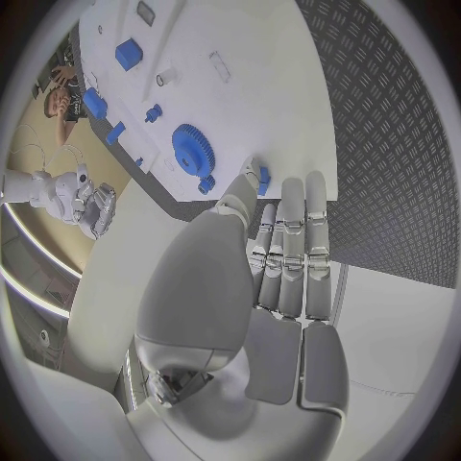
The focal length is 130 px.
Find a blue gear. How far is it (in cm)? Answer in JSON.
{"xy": [192, 148], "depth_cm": 12.6}
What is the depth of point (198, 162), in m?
0.14
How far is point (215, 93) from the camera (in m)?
0.08
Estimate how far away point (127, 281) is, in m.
0.98
